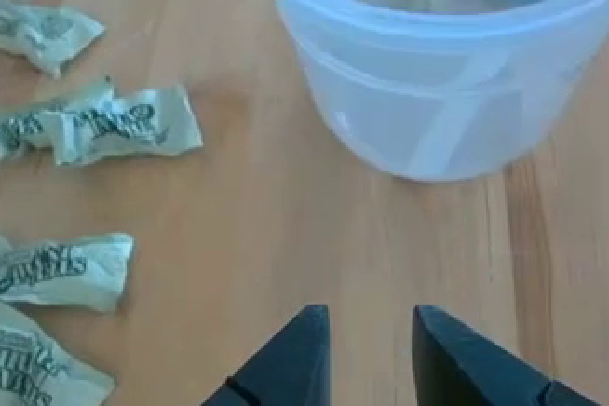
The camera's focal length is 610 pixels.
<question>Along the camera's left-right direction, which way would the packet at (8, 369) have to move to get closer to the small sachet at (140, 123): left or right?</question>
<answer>Right.</answer>
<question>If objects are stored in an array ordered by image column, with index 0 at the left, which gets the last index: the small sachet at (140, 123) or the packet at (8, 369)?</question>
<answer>The small sachet.</answer>
